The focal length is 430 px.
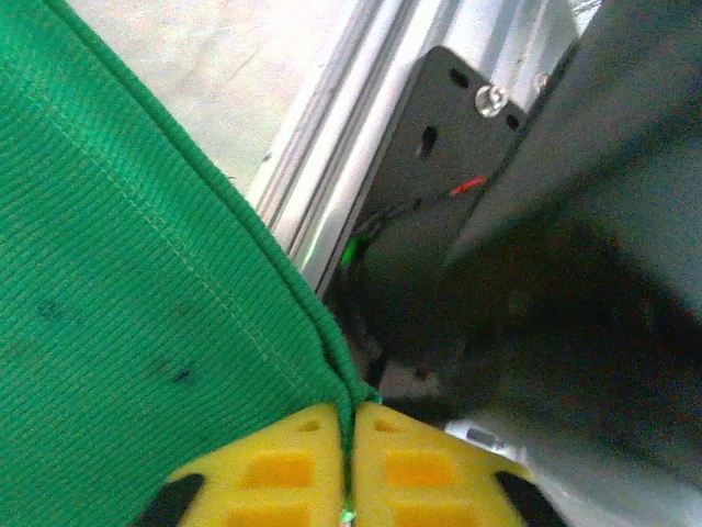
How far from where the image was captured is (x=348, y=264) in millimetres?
158

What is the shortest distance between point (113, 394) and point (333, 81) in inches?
5.20

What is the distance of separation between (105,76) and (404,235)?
0.301ft

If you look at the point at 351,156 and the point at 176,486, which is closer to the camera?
the point at 176,486

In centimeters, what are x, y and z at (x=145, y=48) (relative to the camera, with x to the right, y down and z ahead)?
(-6.4, -7.0, 13.8)

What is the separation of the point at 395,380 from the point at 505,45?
0.169m

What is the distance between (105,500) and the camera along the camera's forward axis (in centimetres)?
11.3

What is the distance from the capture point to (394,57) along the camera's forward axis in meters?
0.180

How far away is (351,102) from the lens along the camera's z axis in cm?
17.1

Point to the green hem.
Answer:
[317,329]

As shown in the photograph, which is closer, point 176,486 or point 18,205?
point 176,486

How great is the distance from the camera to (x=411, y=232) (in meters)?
0.131

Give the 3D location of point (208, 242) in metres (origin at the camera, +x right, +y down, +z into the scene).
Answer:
(-0.035, -0.006, 0.111)

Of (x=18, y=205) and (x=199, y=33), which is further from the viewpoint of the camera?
(x=199, y=33)

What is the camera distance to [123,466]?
0.370 ft

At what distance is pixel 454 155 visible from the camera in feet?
0.590

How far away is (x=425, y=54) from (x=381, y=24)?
0.023 m

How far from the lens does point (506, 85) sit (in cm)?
20.5
